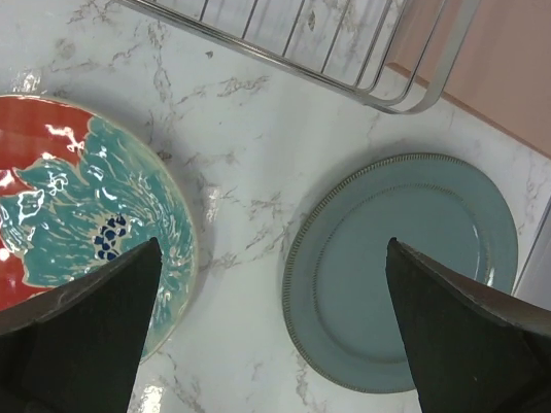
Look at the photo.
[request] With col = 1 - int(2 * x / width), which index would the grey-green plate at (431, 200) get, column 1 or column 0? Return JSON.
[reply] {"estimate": "column 0"}
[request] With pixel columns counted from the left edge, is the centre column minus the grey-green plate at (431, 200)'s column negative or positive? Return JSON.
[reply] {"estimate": "negative"}
